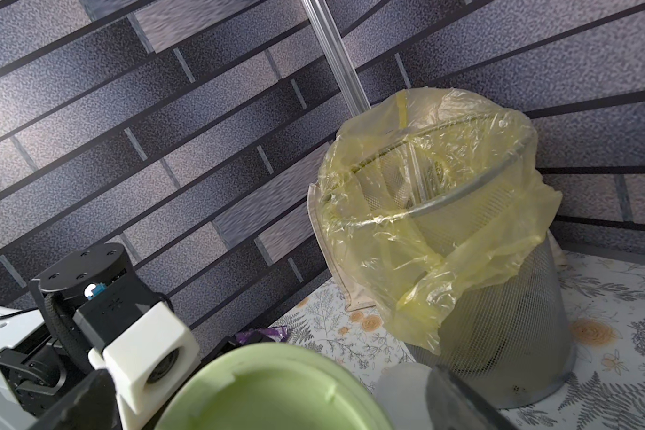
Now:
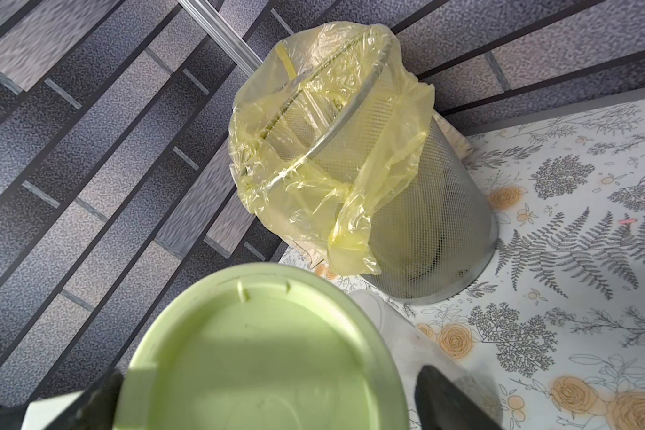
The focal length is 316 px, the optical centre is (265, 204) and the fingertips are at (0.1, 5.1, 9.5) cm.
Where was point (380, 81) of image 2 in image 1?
[509, 170]
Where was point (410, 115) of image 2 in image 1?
[528, 215]
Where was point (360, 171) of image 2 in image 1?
[456, 249]
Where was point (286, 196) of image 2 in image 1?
[369, 240]
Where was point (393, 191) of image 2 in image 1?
[485, 282]
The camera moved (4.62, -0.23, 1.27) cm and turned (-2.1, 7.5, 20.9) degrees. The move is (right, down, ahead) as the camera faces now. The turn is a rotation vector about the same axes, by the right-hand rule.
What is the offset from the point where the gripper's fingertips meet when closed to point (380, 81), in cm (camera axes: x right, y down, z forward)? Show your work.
Match in image 1: (509, 170)
Lens distortion: small
With the camera's turn undone = (509, 170) rotated by (2.1, -7.5, -20.9) degrees = (424, 90)
Disparity in x = 424 − 380 = 44 px
Pixels from centre = 424 − 265 = 159 px
Depth = (focal length × move right − pixels from centre × move ahead) ÷ disparity = (316 × 4.62 − 159 × 1.27) ÷ 44 = (1459.92 − 201.93) ÷ 44 = 1257.99 ÷ 44 = 28.6 cm
Right of the camera ≈ 10.3 cm
Down from the camera ≈ -10.5 cm
From the fingertips = (right, down, depth) − fingertips = (10.3, -10.5, 28.6) − (0.1, 5.1, 9.5) = (10.2, -15.6, 19.1) cm
Between the fingers? no
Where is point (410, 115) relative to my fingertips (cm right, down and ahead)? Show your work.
Match in image 1: (528, 215)
Lens distortion: small
With the camera's turn undone = (528, 215) rotated by (2.1, -7.5, -20.9) degrees = (452, 124)
Disparity in x = 452 − 410 = 42 px
Pixels from centre = 452 − 265 = 187 px
Depth = (focal length × move right − pixels from centre × move ahead) ÷ disparity = (316 × 4.62 − 187 × 1.27) ÷ 42 = (1459.92 − 237.49) ÷ 42 = 1222.43 ÷ 42 = 29.1 cm
Right of the camera ≈ 13.3 cm
Down from the camera ≈ -7.6 cm
From the fingertips = (right, down, depth) − fingertips = (13.3, -7.6, 29.1) − (0.1, 5.1, 9.5) = (13.2, -12.7, 19.6) cm
Between the fingers? no
